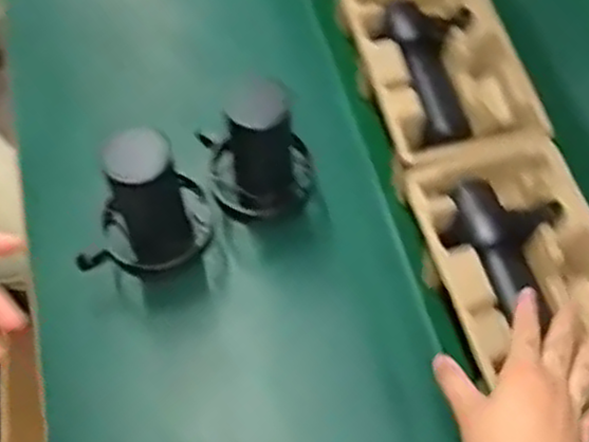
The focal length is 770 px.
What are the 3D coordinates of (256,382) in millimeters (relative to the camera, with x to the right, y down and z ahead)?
(-33, 143, 701)

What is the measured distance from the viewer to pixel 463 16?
75.9 cm

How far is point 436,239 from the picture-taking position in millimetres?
642

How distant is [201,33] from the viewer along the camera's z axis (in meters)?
0.932

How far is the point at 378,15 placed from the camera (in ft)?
2.475

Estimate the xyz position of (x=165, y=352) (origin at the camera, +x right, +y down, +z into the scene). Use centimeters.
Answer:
(-11.9, 12.1, 73.2)

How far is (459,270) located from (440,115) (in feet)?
0.572

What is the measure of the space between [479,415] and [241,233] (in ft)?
1.059

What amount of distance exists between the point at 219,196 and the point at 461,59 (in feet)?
0.896

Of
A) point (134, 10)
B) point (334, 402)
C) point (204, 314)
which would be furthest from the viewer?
point (134, 10)

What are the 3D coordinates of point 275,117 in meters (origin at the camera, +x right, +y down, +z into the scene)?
(-0.015, -0.083, 0.614)

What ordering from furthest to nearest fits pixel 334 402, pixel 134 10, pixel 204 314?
pixel 134 10, pixel 204 314, pixel 334 402

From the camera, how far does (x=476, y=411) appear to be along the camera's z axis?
49.9 cm

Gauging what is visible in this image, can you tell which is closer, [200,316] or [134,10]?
[200,316]

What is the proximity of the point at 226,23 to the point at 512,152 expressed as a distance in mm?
417

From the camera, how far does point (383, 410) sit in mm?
651

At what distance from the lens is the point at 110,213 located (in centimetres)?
70.1

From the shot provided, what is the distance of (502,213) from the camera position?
0.672 metres

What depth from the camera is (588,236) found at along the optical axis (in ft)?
2.107

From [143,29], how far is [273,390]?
1.579 feet

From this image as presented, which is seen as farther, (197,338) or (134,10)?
(134,10)

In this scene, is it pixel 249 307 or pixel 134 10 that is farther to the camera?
pixel 134 10

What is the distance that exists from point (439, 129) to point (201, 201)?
0.771 ft
